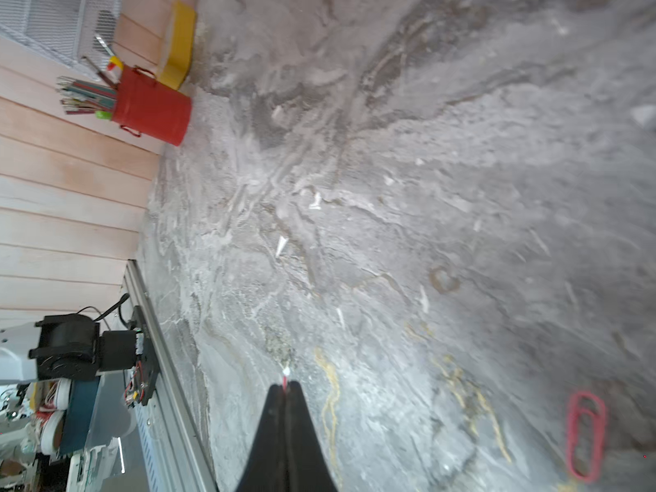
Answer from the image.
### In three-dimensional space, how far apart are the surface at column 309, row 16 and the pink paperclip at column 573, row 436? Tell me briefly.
About 32.7 centimetres apart.

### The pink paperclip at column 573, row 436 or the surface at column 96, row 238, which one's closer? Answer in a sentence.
It looks like the pink paperclip at column 573, row 436 is nearer.

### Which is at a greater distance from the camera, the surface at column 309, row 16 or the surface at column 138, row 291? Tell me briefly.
I think the surface at column 138, row 291.

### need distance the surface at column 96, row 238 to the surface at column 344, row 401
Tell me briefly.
Around 74.8 centimetres, point to point.

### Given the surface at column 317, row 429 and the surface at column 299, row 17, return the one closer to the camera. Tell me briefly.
The surface at column 317, row 429, it seems.

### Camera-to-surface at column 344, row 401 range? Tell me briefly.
It's roughly 17.7 centimetres from the lens.

